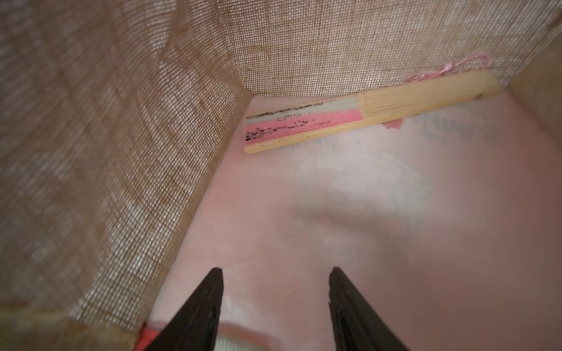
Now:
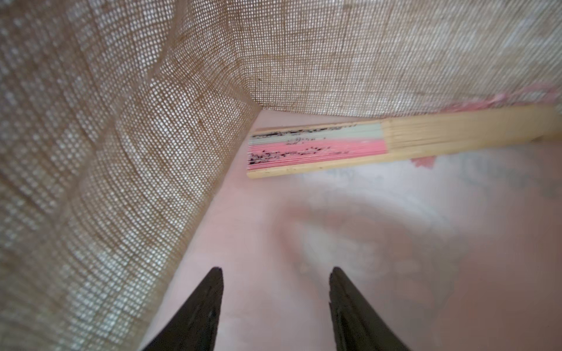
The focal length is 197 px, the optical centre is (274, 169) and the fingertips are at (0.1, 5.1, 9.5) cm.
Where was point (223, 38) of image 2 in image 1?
[215, 32]
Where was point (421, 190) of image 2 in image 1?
[392, 147]
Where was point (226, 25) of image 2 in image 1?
[218, 21]
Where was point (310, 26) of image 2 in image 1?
[290, 18]
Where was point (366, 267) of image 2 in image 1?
[351, 214]
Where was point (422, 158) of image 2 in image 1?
[391, 121]
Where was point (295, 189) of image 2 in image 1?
[287, 159]
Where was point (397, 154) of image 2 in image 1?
[371, 118]
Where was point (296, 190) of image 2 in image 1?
[288, 160]
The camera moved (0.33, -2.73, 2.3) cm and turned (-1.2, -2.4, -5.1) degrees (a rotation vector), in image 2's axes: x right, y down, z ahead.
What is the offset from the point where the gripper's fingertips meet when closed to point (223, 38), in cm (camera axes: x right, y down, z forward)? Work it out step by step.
Match in image 1: (215, 32)
Lens distortion: small, but non-square pixels can throw off triangulation
Depth ≈ 16.0 cm
Right of the camera ≈ -4.2 cm
Down from the camera ≈ -9.9 cm
Offset = (right, down, depth) - fingertips = (-4.2, -9.9, 16.0) - (0.1, 5.1, 9.5) = (-4.3, -15.0, 6.5) cm
Between the fingers? no
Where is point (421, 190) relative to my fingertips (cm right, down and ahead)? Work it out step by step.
Match in image 1: (392, 147)
Lens distortion: small, but non-square pixels can throw off triangulation
Depth ≈ 15.4 cm
Right of the camera = (x - centre x) * depth / focal length = (421 - 274) * 15.4 / 197 = 11.5 cm
Down from the camera = (y - centre y) * depth / focal length = (190 - 169) * 15.4 / 197 = 1.6 cm
Offset = (right, down, depth) - fingertips = (11.5, 1.6, 15.4) - (0.1, 5.1, 9.5) = (11.4, -3.5, 5.9) cm
Between the fingers? no
